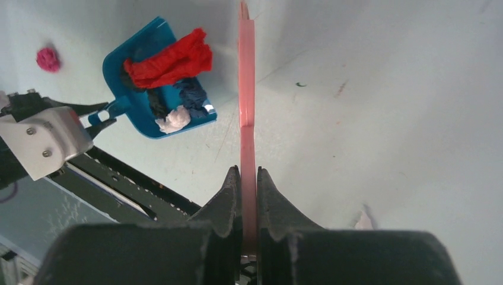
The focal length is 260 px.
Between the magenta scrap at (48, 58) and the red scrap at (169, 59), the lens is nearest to the red scrap.
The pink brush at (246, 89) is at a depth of 15.0 cm.
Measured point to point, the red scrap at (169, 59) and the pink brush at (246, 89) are 15.8 cm apart.
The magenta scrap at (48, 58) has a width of 3.4 cm.
